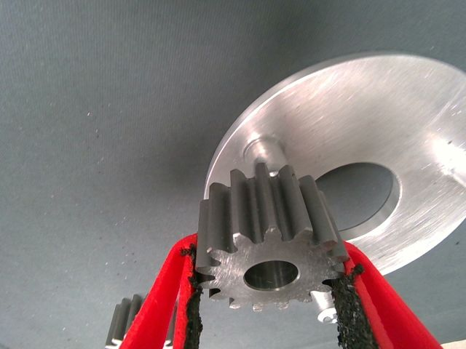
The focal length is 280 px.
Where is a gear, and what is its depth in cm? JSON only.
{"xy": [271, 243], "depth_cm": 6.8}
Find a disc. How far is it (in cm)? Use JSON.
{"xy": [387, 110], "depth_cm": 10.7}
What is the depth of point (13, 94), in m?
0.097
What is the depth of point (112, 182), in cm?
12.2
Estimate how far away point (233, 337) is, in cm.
21.2
